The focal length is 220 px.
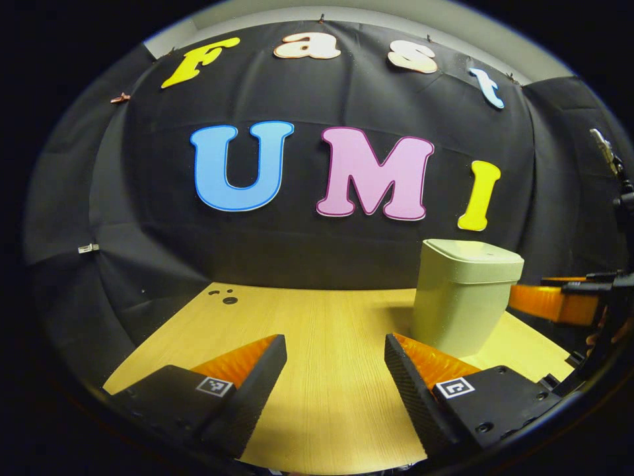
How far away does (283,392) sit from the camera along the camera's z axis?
29.3cm

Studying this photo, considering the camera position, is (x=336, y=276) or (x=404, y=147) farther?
(x=336, y=276)

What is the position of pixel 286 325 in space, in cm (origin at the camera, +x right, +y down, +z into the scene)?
(-8.8, 27.7, 54.2)

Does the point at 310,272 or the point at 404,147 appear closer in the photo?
the point at 404,147

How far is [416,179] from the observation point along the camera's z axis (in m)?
0.584

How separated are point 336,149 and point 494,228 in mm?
674

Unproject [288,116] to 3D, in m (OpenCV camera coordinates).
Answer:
(-0.091, -0.414, 0.537)

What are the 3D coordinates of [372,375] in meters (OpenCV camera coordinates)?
(0.109, 0.322, 0.337)

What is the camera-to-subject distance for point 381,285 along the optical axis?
2.382ft

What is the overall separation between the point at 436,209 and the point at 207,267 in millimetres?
845

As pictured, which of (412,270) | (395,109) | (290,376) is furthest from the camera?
(412,270)

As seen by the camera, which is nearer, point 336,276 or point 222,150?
point 222,150

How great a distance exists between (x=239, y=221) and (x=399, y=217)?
50.7 centimetres

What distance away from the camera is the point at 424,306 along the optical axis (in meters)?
0.408

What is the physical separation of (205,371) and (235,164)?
2.055 feet

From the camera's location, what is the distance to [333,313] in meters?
0.618

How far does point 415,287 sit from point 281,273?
49.7 cm

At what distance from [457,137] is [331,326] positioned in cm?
79.9

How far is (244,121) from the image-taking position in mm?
535

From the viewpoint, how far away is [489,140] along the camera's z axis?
50.1 centimetres

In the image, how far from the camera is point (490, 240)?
2.037 ft

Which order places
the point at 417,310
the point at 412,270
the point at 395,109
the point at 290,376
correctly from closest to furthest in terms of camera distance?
the point at 290,376, the point at 417,310, the point at 395,109, the point at 412,270

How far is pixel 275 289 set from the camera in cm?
78.1
